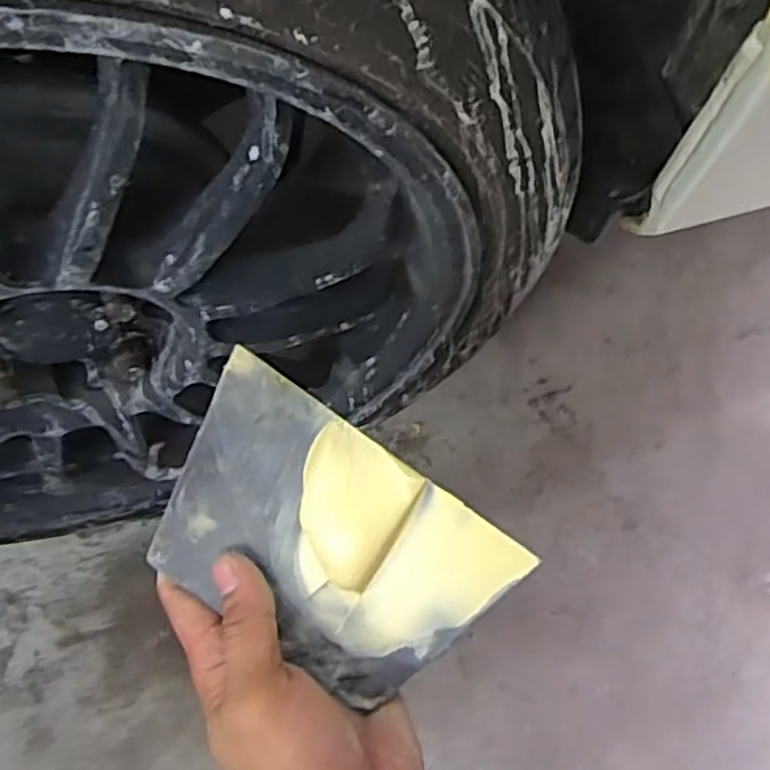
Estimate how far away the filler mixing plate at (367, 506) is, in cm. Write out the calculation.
Endpoints: (224, 365), (525, 578)
Actual span ≈ 15.0 cm
Span in pixels = √((525 − 224)² + (578 − 365)²) = 369 px
Focal length ≈ 750 px
Distance from the camera = focal length × actual span / span in pixels = 750 × 15.0 / 369 = 30.5 cm
